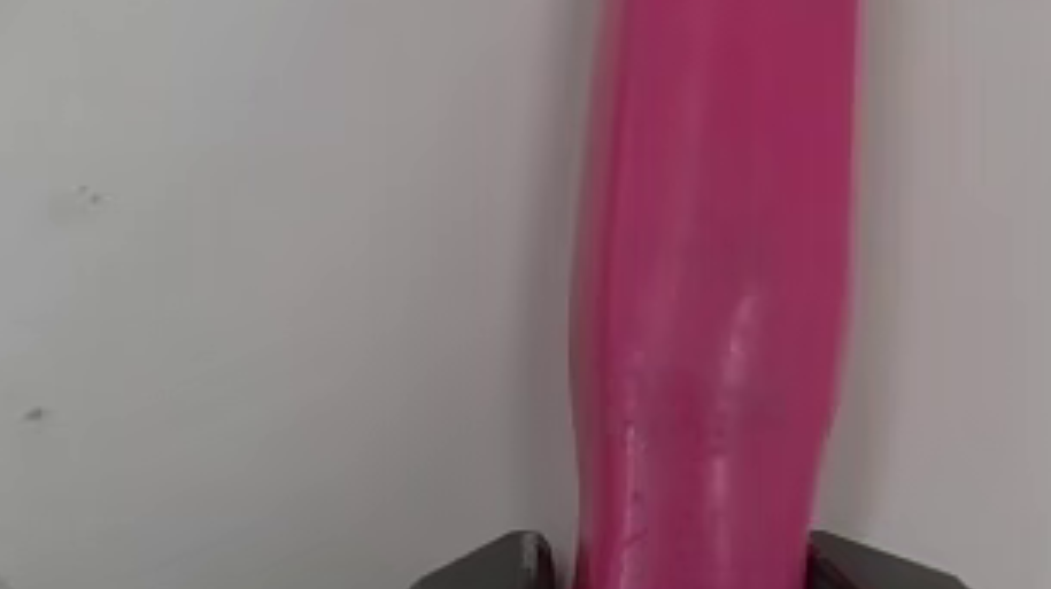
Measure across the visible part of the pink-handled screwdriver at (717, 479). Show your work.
Real size ≈ 1.6 cm
Endpoints: (581, 470), (815, 487)
Size in the image = sqrt((815 - 581)^2 + (487 - 470)^2) = 235 px
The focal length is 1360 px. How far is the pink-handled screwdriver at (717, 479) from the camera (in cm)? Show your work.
Distance from the camera = focal length * real size / size in the image = 1360 * 1.6 / 235 = 9.3 cm
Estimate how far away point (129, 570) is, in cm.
10.4
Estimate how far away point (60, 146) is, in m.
0.113
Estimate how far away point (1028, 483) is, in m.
0.107
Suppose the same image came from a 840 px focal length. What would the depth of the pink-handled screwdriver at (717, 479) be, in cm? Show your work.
Distance from the camera = focal length * real size / size in the image = 840 * 1.6 / 235 = 5.7 cm
